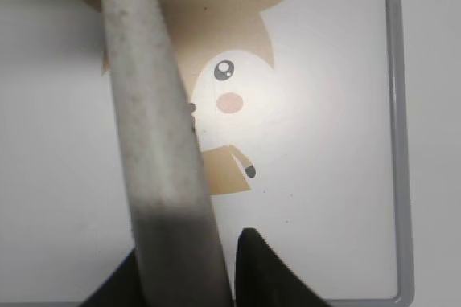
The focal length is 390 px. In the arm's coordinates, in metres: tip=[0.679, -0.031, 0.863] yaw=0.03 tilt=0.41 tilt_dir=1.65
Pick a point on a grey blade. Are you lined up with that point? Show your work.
Grey blade: pixel (162, 177)
Spot straight below the gripper: (201, 260)
Error right in the picture ≈ -0.008 m
Error up in the picture ≈ 0.026 m
Picture right, in the arm's axes = (cos(yaw), sin(yaw)) = (cos(0.03), sin(0.03)) = (1.000, 0.030)
Picture up, in the arm's axes = (-sin(yaw), cos(yaw)) = (-0.030, 1.000)
Move = error right × picture right + error up × picture up = -0.008 × (1.000, 0.030) + 0.026 × (-0.030, 1.000) = (-0.009, 0.026) m
Goal = tip + move = (0.679, -0.031) + (-0.009, 0.026) = (0.670, -0.005) m
Length of the move = √((-0.009)² + 0.026²) = 0.028 m
Lined up (within 0.02 m)? 0.028 ≥ 0.02, so no
